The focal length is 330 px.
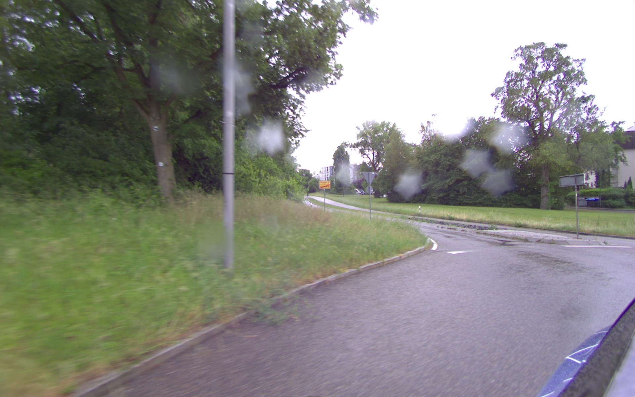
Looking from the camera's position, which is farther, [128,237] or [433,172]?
[433,172]

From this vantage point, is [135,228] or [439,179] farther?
[439,179]

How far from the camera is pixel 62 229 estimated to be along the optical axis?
5275 mm

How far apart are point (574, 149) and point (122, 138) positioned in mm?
54641

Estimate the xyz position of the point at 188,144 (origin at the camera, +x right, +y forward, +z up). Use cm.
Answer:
(-660, 1731, 255)

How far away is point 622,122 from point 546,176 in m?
33.1

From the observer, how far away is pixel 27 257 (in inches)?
158

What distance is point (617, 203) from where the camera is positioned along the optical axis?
5193 centimetres

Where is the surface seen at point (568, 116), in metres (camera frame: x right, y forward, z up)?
(34.15, 43.95, 10.02)

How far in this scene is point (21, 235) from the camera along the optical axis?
186 inches

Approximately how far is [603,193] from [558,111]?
18.3 m

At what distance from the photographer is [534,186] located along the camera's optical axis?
48.6m

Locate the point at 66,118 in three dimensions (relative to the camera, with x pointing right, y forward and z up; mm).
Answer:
(-12229, 16289, 3632)

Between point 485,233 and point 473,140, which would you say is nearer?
point 485,233

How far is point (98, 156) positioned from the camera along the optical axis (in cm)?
1448

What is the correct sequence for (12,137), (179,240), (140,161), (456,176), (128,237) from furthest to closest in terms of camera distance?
1. (456,176)
2. (140,161)
3. (12,137)
4. (179,240)
5. (128,237)

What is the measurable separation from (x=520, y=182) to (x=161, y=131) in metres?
53.0

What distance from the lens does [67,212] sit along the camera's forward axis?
6199 millimetres

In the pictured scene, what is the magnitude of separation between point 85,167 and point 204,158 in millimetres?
8912

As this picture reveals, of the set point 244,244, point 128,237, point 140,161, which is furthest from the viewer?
point 140,161

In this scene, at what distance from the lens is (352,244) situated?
7.46m

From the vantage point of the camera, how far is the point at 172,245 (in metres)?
5.27

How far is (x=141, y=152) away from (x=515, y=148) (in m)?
45.6
